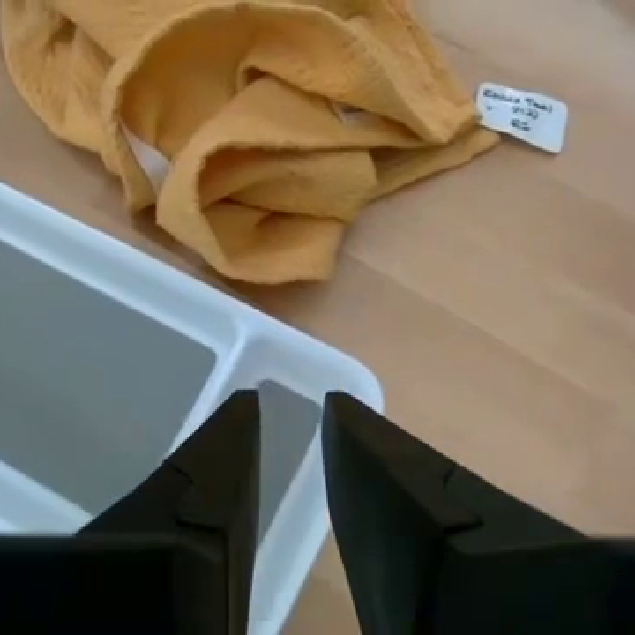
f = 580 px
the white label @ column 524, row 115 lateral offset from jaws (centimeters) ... right 14
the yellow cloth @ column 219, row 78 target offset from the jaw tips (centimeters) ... left 2, up 7, forward 19
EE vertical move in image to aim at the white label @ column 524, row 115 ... up
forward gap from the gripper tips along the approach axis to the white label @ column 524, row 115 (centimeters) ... 23
